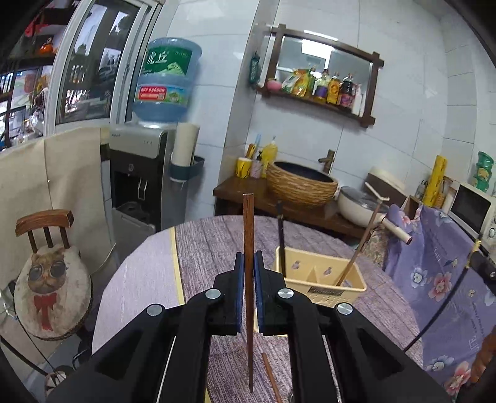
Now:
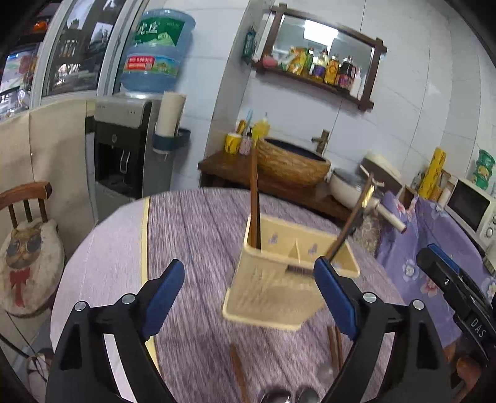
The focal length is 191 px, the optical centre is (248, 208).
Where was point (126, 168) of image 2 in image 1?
[144, 196]
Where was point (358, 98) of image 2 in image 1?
[360, 115]
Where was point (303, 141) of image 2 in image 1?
[310, 162]
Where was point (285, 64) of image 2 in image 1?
[289, 87]
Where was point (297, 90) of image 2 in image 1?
[302, 112]
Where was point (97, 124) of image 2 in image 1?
[112, 152]
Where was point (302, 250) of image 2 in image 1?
[319, 273]
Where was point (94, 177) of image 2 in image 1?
[111, 204]
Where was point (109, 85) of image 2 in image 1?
[121, 112]
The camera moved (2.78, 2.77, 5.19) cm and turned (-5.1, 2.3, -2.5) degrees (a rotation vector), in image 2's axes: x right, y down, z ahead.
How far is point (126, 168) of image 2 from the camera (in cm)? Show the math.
Match in image 1: (144, 196)
Lens distortion: too large to triangulate
Depth: about 66.3 cm
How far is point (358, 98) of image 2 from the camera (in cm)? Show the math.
Match in image 1: (360, 115)
Lens distortion: too large to triangulate
Depth: about 83.8 cm
